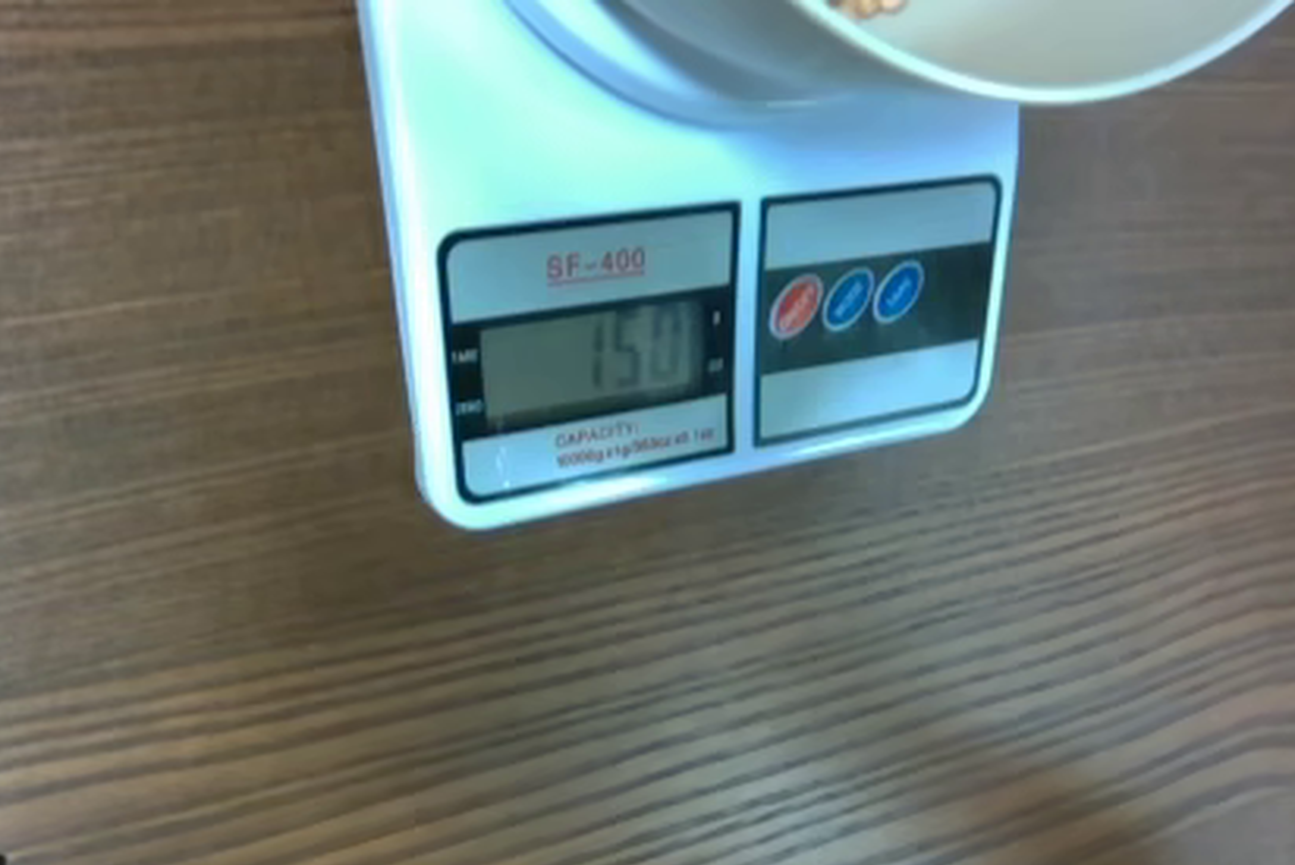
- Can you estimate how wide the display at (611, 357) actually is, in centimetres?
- I'd estimate 1.9 centimetres.
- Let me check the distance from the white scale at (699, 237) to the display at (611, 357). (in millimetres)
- Looks like 31 millimetres.
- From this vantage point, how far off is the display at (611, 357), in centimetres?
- 21.6 centimetres.
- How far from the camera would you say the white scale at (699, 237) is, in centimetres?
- 21.3 centimetres or so.
